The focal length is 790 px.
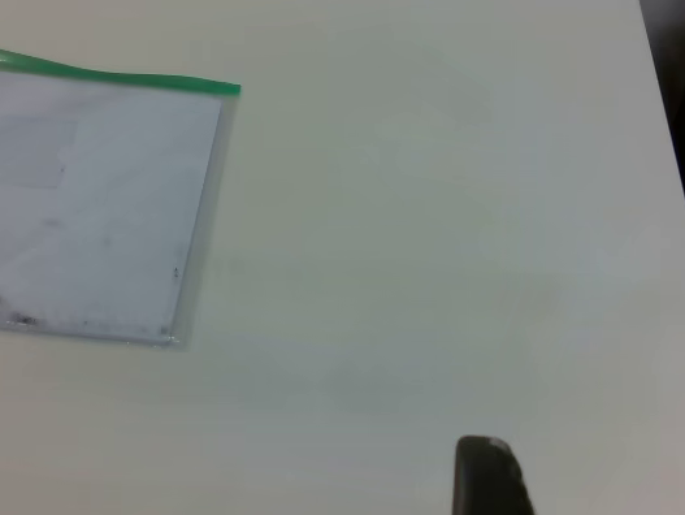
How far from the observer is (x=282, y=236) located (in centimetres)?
55.3

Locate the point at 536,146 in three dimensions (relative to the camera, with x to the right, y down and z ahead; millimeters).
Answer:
(150, -86, 621)

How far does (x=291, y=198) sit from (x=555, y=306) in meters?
0.199

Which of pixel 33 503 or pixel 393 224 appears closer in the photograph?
pixel 33 503

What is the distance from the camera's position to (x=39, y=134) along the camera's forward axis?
0.583 metres

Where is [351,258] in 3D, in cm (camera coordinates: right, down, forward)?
(0.6, 0.0, 54.9)

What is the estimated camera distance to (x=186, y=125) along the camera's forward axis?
60.0cm

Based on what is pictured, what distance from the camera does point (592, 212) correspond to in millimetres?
591

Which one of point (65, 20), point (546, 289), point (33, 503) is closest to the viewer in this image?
point (33, 503)

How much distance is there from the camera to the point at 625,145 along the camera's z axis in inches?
24.83

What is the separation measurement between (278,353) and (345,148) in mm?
179

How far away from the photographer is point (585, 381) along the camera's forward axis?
1.689 ft

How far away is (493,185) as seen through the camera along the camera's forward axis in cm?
59.6

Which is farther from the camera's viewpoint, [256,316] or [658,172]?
[658,172]

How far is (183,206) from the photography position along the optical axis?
1.834 feet

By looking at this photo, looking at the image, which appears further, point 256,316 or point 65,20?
point 65,20

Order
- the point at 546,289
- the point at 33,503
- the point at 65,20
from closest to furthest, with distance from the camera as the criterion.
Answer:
the point at 33,503 → the point at 546,289 → the point at 65,20

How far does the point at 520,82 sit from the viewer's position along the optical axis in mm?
657

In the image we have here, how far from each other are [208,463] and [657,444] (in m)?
0.275

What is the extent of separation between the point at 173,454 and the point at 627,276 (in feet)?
1.087

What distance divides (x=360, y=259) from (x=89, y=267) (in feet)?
0.602

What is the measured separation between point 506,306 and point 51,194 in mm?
325

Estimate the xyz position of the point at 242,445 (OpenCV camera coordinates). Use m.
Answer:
(-0.060, 0.113, 0.470)
